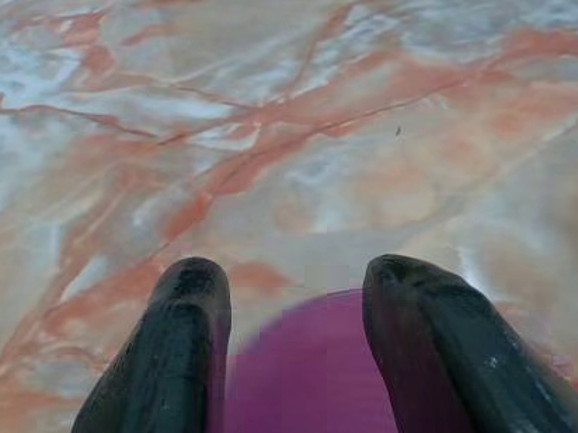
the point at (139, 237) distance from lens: 27 cm.
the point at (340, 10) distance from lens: 43 cm.
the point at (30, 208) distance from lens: 29 cm.
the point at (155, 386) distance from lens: 6 cm.
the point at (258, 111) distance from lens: 34 cm.
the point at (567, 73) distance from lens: 34 cm.
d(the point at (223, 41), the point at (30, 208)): 20 cm.
